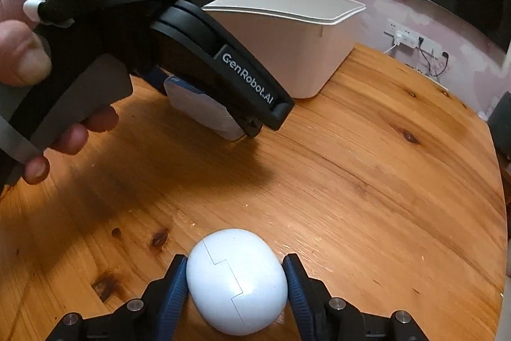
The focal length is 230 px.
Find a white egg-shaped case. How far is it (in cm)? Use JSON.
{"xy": [237, 288], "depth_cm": 9.2}
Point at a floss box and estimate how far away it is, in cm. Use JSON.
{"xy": [204, 112], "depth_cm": 17.4}
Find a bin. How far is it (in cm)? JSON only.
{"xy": [293, 44], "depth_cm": 14.9}
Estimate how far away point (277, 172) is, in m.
0.162
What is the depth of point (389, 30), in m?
0.761
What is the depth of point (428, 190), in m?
0.146
